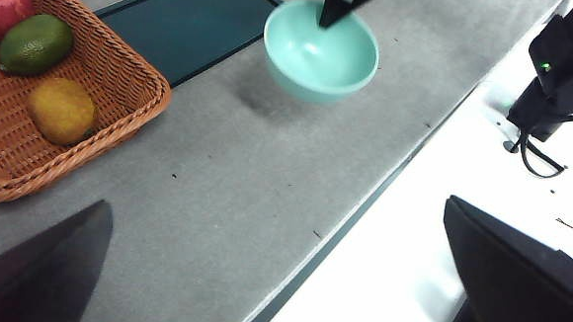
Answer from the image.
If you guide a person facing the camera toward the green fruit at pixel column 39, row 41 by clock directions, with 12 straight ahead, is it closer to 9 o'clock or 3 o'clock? 3 o'clock
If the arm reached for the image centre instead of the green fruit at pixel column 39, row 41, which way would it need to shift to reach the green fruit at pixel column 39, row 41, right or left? left
